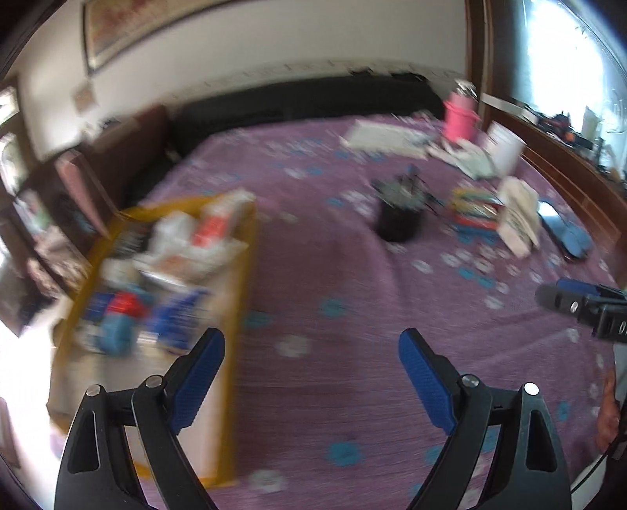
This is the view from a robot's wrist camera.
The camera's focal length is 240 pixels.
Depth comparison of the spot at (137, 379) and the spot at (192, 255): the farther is the spot at (192, 255).
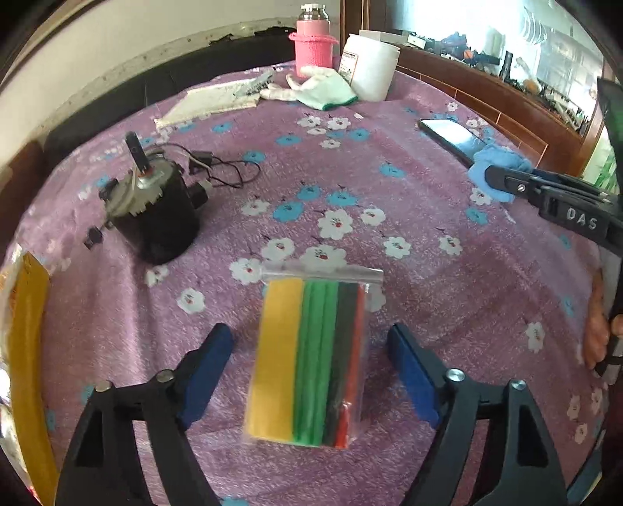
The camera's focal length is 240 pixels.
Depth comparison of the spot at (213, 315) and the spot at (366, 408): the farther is the spot at (213, 315).
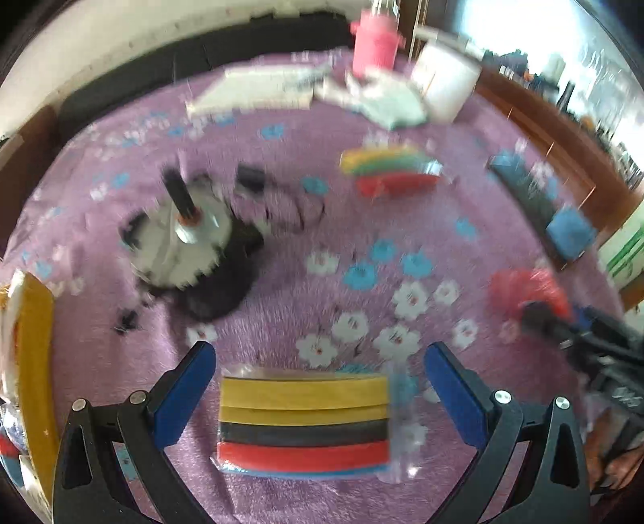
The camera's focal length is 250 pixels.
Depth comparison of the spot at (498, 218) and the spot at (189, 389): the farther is the spot at (498, 218).
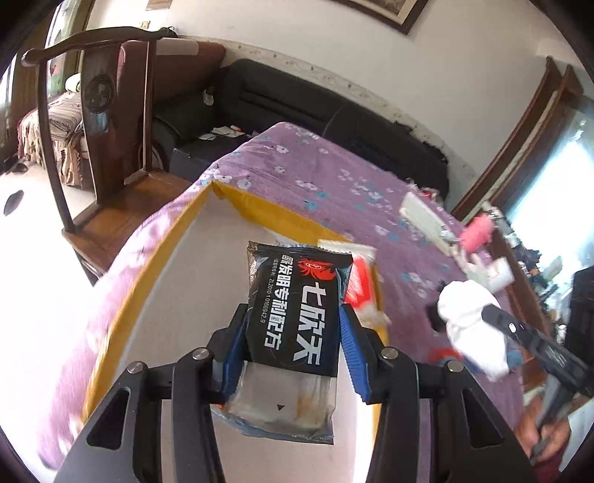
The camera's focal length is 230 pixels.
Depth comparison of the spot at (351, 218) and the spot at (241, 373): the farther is the spot at (351, 218).
